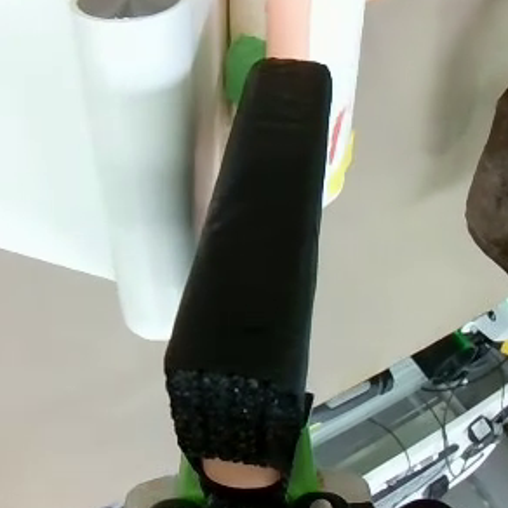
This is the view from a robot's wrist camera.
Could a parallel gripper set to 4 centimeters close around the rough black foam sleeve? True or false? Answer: true
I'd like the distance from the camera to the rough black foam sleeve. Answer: roughly 8.4 centimeters
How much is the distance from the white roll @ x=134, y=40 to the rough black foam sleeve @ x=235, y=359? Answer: roughly 7.1 centimeters
